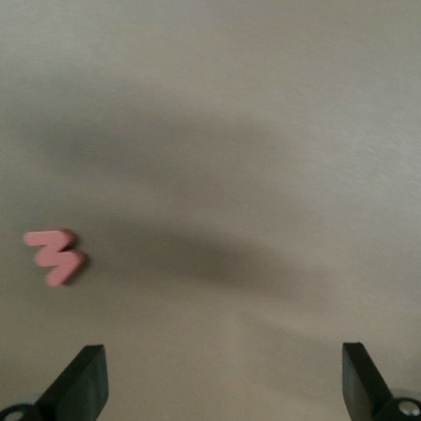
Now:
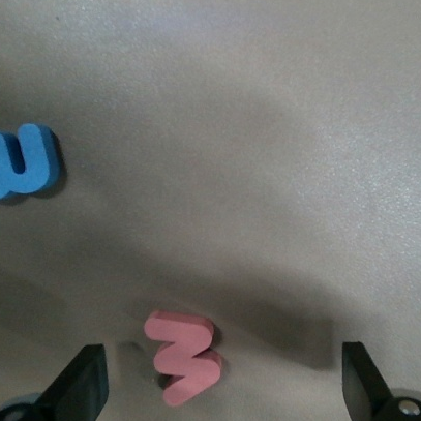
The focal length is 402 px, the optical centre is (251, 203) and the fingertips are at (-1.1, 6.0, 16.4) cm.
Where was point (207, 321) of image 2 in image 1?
[66, 230]
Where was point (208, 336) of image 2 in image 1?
[66, 238]
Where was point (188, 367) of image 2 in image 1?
[58, 259]
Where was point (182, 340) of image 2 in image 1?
[49, 243]
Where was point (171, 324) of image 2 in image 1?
[40, 234]
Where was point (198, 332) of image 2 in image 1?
[58, 237]
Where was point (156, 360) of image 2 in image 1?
[36, 258]
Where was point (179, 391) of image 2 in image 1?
[56, 276]
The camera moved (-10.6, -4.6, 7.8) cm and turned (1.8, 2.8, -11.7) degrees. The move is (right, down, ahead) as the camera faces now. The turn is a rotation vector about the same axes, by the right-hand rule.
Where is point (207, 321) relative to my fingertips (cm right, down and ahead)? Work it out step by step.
Match in image 1: (66, 230)
Lens distortion: small
With the camera's turn undone = (66, 230) rotated by (-1.8, -2.8, 11.7) degrees = (39, 202)
Shift in x = 39 − 207 = -168 px
Pixels from centre = 39 − 251 = -212 px
Depth = (focal length × move right − pixels from centre × move ahead) ÷ shift = (402 × (-10.6) − (-212) × 7.8) ÷ (-168) = (-4261.2 − (-1653.6)) ÷ (-168) = -2607.6 ÷ (-168) = 15.5 cm
Right of the camera = (x − centre x) × depth ÷ focal length = (207 − 251) × 15.5 ÷ 402 = -1.7 cm
Down from the camera = (y − centre y) × depth ÷ focal length = (321 − 203) × 15.5 ÷ 402 = 4.5 cm
From the fingertips = (right, down, depth) − fingertips = (-1.7, 4.5, 15.5) − (-1.1, 6.0, 16.4) = (-0.6, -1.5, -0.9) cm
If I closed now, would that point be between the fingertips? maybe
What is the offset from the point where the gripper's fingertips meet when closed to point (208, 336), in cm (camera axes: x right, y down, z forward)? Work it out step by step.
Match in image 1: (66, 238)
Lens distortion: small
With the camera's turn undone = (66, 238) rotated by (-1.8, -2.8, 11.7) degrees = (37, 210)
Shift in x = 37 − 208 = -171 px
Pixels from centre = 37 − 251 = -214 px
Depth = (focal length × move right − pixels from centre × move ahead) ÷ shift = (402 × (-10.6) − (-214) × 7.8) ÷ (-171) = (-4261.2 − (-1669.2)) ÷ (-171) = -2592 ÷ (-171) = 15.2 cm
Right of the camera = (x − centre x) × depth ÷ focal length = (208 − 251) × 15.2 ÷ 402 = -1.6 cm
Down from the camera = (y − centre y) × depth ÷ focal length = (336 − 203) × 15.2 ÷ 402 = 5.0 cm
From the fingertips = (right, down, depth) − fingertips = (-1.6, 5.0, 15.2) − (-1.1, 6.0, 16.4) = (-0.5, -1.0, -1.2) cm
If I closed now, would that point be between the fingertips? maybe
